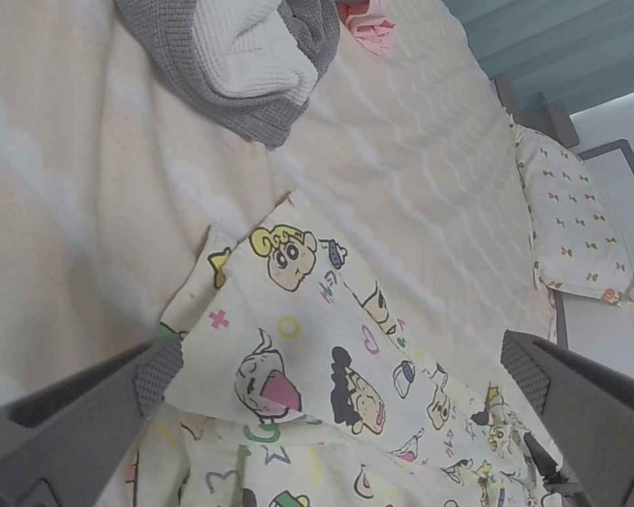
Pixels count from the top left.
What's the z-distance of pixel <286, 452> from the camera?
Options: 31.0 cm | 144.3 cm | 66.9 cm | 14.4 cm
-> 14.4 cm
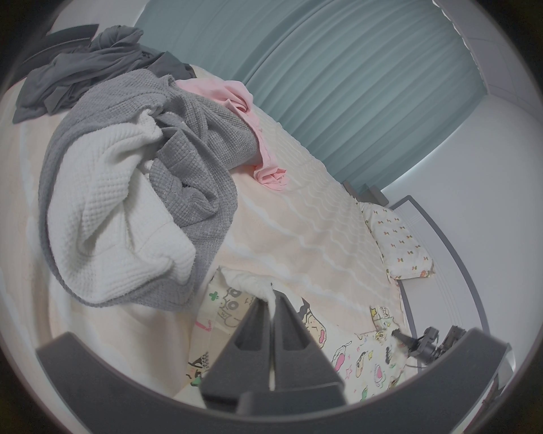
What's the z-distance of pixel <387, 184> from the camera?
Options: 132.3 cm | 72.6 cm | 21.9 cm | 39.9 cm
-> 132.3 cm
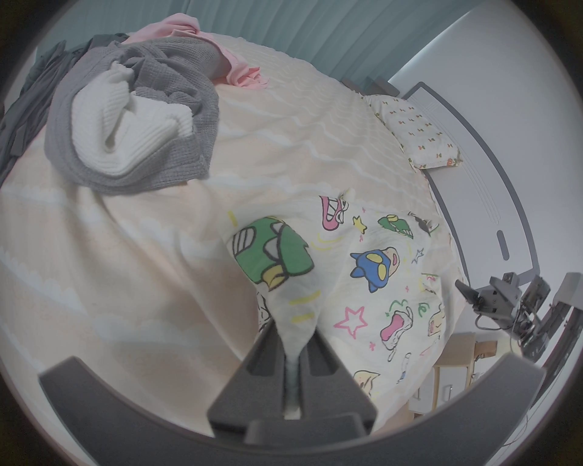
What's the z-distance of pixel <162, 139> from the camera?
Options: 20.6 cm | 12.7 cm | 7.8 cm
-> 7.8 cm
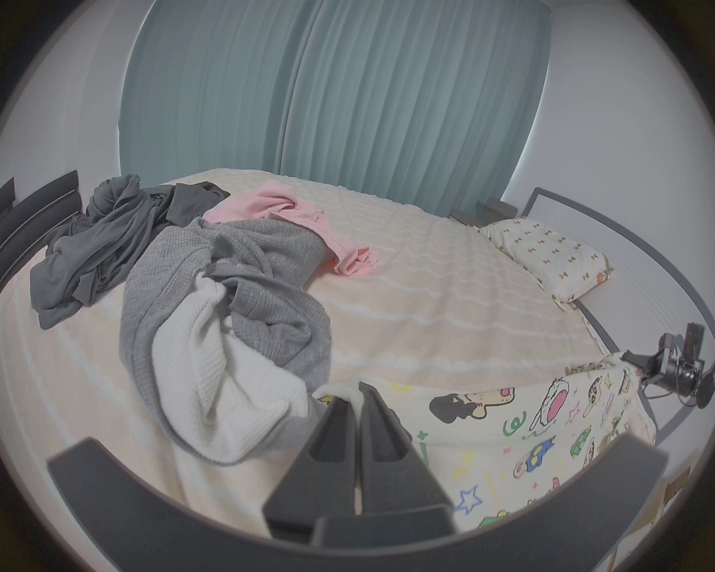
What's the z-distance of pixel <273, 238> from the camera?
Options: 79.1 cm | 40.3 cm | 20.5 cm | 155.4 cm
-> 20.5 cm
